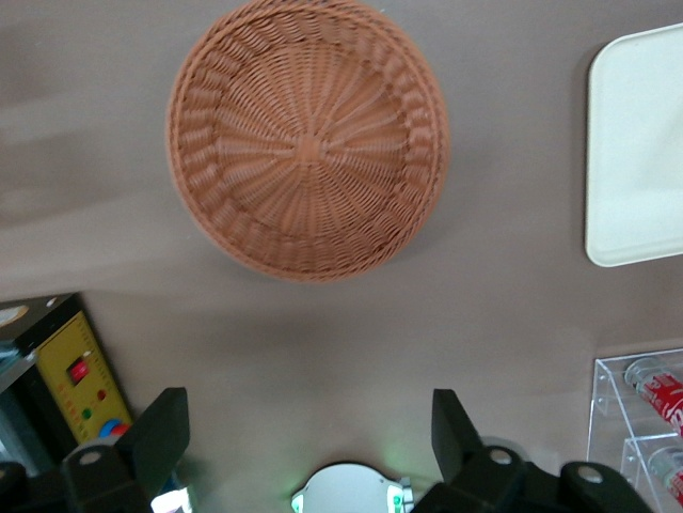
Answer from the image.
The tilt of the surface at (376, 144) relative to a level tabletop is 2 degrees.
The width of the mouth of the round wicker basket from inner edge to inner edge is 27.5 cm.
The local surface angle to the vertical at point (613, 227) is 89 degrees.
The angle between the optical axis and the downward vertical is 22 degrees.
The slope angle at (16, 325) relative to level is 89 degrees.
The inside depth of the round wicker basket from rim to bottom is 4.9 cm.
